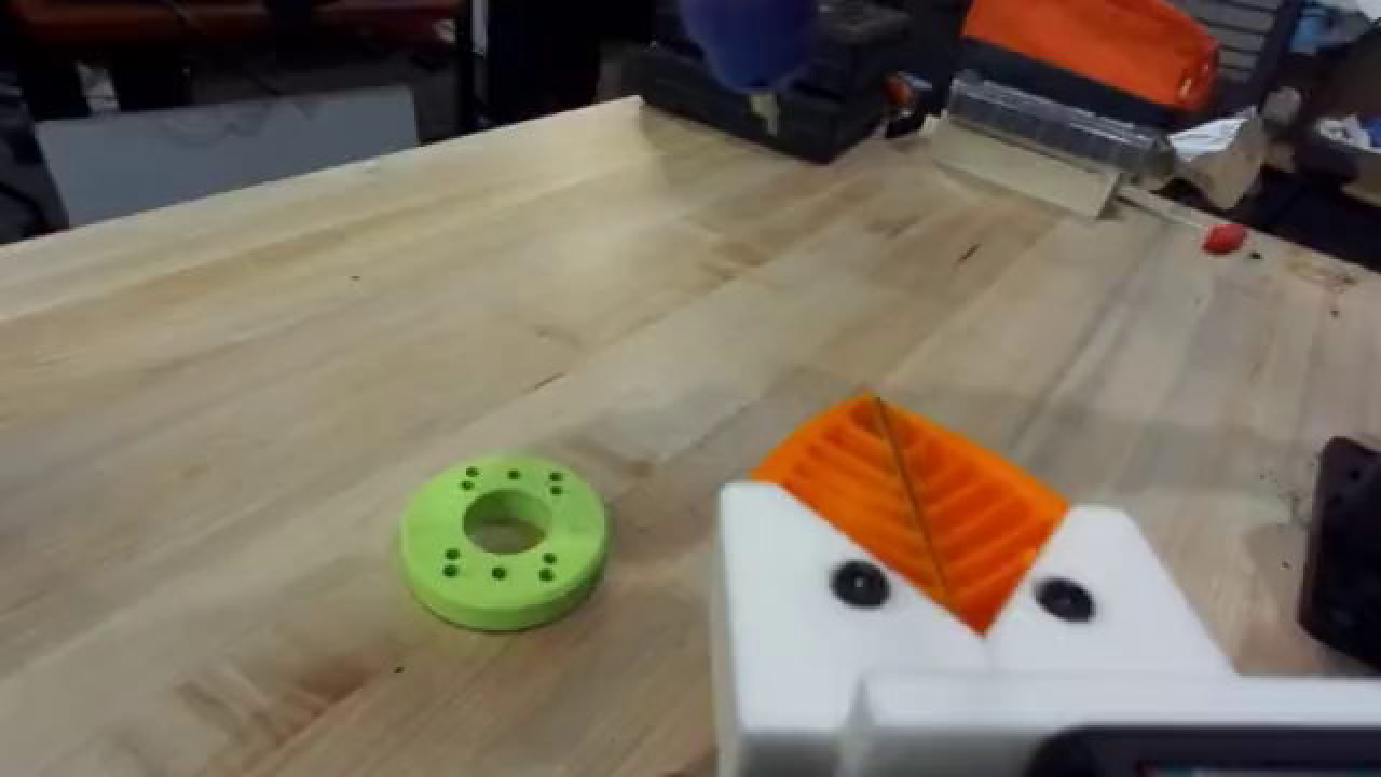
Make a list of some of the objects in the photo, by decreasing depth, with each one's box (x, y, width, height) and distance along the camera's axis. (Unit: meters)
- white board: [37, 86, 382, 141], 1.310 m
- black plastic part: [637, 45, 248, 119], 0.775 m
- black tool case: [637, 0, 274, 164], 0.767 m
- black plastic part: [654, 0, 257, 97], 0.738 m
- orange bag: [962, 0, 255, 112], 0.717 m
- black plastic part: [1299, 438, 82, 231], 0.389 m
- green plastic ring: [399, 455, 210, 177], 0.315 m

